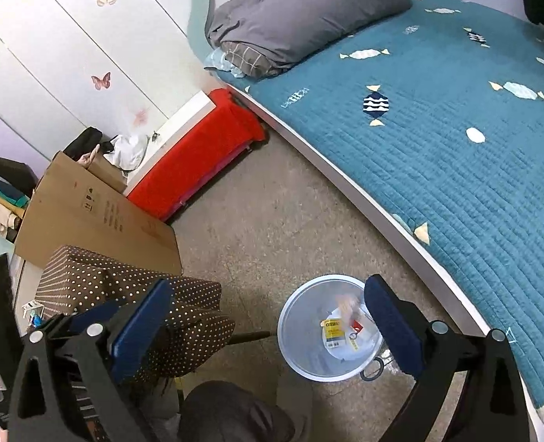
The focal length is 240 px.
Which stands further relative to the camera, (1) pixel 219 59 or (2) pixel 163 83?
(2) pixel 163 83

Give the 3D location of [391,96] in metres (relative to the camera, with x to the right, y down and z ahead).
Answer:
(0.286, -0.293, 0.469)

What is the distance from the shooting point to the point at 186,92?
1231 mm

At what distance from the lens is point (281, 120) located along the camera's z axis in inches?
26.64

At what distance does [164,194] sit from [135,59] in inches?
31.89

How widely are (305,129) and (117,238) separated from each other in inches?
34.10

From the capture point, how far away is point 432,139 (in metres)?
0.367

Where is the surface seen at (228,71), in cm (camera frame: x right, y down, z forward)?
(-21.4, -73.7, 102.1)

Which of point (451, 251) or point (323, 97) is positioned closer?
point (451, 251)

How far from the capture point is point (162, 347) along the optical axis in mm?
359

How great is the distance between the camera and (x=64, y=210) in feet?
2.188

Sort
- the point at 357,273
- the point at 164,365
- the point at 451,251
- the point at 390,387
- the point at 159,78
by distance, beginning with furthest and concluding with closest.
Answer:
the point at 159,78 → the point at 357,273 → the point at 390,387 → the point at 164,365 → the point at 451,251

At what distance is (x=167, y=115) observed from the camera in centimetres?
127.2

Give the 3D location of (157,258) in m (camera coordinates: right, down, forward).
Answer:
(-0.547, 0.182, 1.055)

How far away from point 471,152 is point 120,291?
0.614m

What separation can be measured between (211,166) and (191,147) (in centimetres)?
16.4

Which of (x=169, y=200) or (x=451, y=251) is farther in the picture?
(x=169, y=200)

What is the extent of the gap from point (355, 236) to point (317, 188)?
0.284 meters

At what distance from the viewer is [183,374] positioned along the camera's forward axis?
1.208 feet

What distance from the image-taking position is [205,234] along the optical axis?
1207 mm

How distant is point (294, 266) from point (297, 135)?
48.4 centimetres

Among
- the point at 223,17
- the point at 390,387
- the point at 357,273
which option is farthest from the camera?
the point at 223,17

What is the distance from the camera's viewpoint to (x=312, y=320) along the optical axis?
67.6 cm
